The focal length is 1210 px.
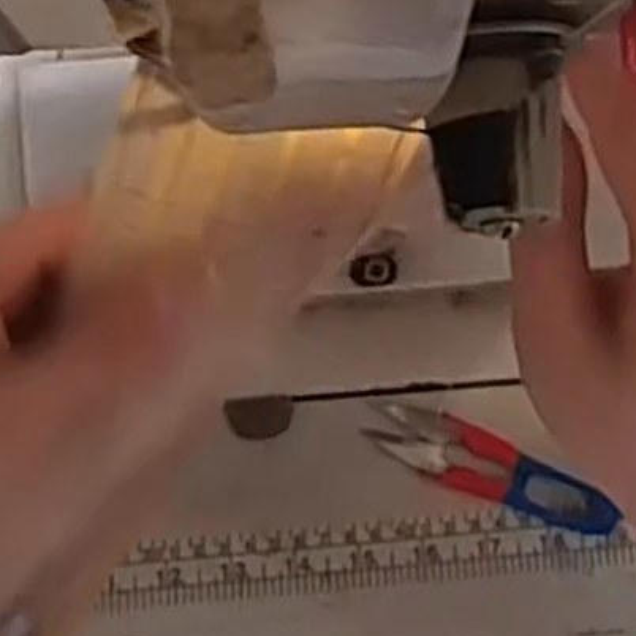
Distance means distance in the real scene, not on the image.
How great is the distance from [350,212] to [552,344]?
0.657 feet

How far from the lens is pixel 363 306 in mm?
487

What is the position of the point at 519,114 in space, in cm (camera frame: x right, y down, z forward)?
(2.9, -2.9, 17.7)

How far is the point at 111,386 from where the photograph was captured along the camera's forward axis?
318 millimetres

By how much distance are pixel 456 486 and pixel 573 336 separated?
0.697 ft

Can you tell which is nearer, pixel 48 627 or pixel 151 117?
pixel 151 117

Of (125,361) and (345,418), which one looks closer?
(125,361)

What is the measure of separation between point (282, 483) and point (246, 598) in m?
0.049

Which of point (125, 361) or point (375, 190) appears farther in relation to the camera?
point (375, 190)

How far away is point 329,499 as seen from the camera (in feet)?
1.611

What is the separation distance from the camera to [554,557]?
0.474 m

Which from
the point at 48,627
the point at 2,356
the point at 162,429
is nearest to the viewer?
the point at 2,356

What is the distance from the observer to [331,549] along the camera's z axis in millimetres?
478

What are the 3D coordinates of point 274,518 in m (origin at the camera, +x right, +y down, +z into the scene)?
(-0.018, 0.082, 0.492)

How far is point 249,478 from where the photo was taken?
19.49 inches

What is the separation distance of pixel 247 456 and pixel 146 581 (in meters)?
0.064

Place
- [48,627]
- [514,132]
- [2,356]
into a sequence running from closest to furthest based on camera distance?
[514,132], [2,356], [48,627]

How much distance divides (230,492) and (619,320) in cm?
25.2

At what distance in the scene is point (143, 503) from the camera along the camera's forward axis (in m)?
0.490

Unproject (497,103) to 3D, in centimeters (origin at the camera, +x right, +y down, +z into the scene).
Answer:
(2.6, -3.1, 17.7)

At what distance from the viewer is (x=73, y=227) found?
1.032 feet

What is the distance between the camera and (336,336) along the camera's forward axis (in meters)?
0.489
